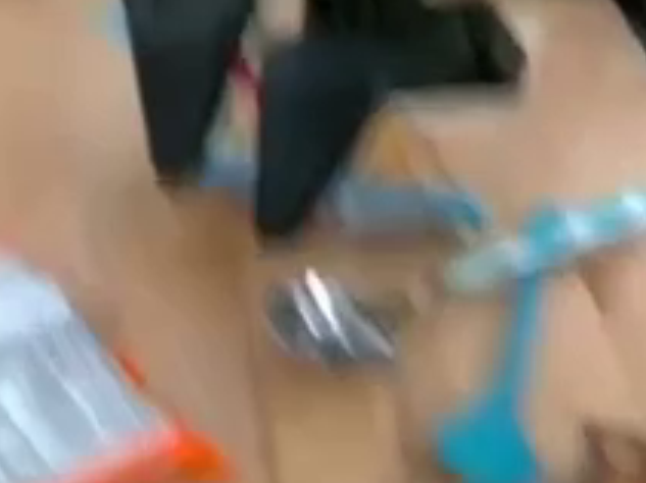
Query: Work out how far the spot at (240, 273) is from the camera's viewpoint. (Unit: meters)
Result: It's 0.392 m away.
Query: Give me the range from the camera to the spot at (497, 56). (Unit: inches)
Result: Maybe 12.6 in.
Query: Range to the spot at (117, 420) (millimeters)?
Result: The camera is 289 mm from the spot at (117, 420).
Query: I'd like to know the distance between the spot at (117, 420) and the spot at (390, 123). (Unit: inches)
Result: About 7.3 in.
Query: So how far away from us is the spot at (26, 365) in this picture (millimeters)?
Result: Roughly 289 mm from the viewpoint.
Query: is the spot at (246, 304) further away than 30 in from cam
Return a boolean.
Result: false
